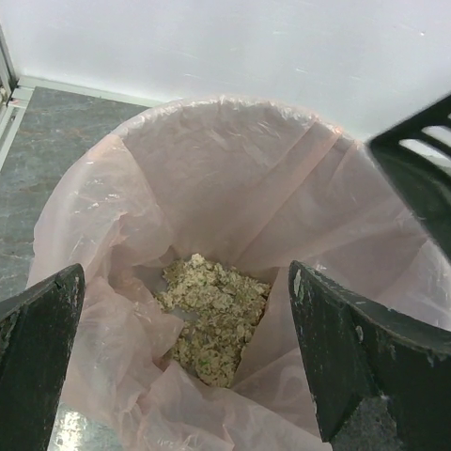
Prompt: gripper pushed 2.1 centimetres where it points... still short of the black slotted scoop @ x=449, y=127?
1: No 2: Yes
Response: 2: Yes

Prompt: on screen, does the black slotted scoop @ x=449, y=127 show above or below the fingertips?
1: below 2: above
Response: 2: above

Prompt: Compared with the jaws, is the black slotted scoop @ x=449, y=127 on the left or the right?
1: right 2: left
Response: 1: right

